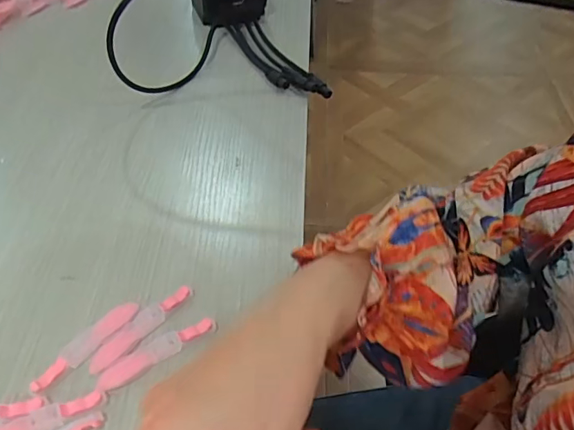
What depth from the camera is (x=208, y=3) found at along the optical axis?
0.547 m

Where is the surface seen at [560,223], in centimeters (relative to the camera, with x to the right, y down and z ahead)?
(15.1, 0.5, 27.9)

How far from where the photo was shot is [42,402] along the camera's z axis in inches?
10.81

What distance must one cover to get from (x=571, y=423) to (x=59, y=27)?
0.616m

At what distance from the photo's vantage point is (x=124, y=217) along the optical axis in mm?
373

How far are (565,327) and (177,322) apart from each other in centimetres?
22.9

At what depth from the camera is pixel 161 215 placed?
0.376 meters

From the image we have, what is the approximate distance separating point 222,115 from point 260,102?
4.3 centimetres

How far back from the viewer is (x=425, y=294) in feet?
0.914

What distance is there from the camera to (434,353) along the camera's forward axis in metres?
0.271

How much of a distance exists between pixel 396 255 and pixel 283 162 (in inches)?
6.73

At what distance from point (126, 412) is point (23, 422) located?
57mm

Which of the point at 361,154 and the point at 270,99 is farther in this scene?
the point at 361,154

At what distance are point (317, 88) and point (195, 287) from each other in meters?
0.238

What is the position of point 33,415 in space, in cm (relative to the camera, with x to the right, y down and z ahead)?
(-14.5, 11.5, 26.9)

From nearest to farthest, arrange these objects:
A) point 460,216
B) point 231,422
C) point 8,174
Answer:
point 231,422
point 460,216
point 8,174

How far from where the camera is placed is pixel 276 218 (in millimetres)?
381

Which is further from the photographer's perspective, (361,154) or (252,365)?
(361,154)

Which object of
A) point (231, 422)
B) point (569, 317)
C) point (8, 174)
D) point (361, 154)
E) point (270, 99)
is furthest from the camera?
point (361, 154)

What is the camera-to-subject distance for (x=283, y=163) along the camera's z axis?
1.384 ft

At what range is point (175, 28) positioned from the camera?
0.585 m

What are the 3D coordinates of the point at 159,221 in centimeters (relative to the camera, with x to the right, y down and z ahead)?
(-9.9, 0.5, 37.2)

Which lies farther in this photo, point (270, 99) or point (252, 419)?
point (270, 99)
